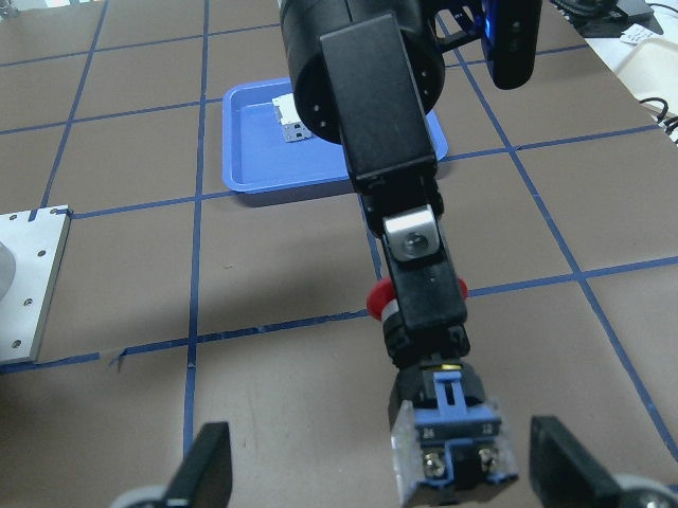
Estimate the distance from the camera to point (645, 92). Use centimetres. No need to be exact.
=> about 87 cm
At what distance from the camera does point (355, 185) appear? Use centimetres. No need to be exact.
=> about 19 cm
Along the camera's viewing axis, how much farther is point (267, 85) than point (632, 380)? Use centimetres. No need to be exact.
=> about 33 cm
